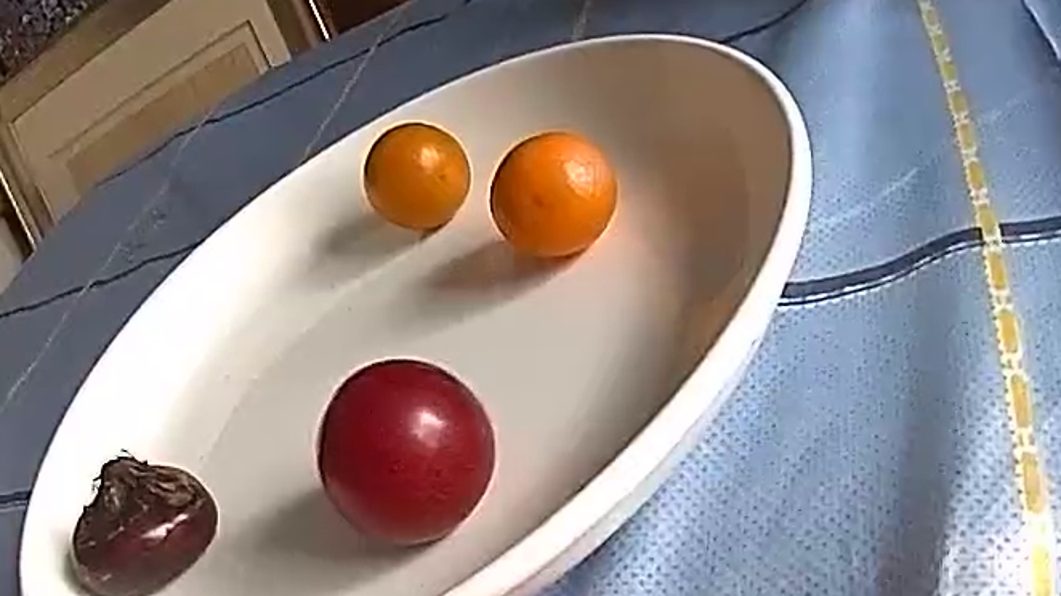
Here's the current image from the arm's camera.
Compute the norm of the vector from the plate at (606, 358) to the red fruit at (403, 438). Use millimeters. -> about 63 millimetres
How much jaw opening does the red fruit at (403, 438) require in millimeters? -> about 40 millimetres
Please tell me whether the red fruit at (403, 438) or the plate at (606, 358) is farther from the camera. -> the plate
